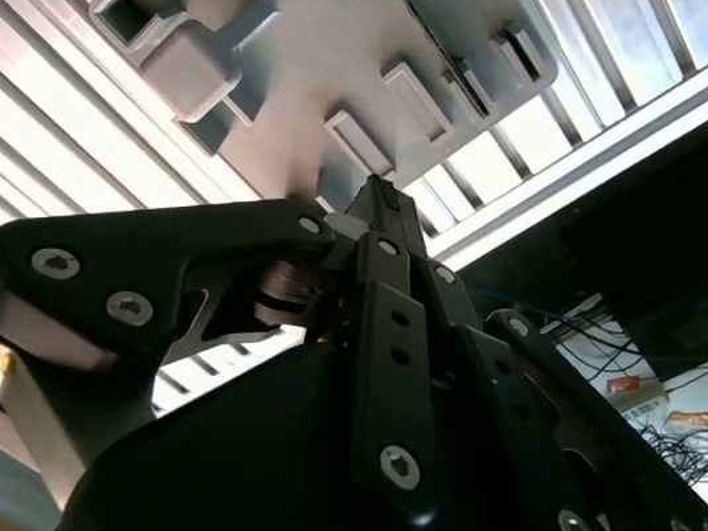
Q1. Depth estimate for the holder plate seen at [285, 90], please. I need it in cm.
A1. 33 centimeters

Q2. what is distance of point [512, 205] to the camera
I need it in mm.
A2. 387 millimeters

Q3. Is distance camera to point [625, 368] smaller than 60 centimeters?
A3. no

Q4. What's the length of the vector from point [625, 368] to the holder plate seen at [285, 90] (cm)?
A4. 125 centimeters

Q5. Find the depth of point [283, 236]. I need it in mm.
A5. 112 millimeters

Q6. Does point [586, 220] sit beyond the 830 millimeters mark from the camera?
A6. yes

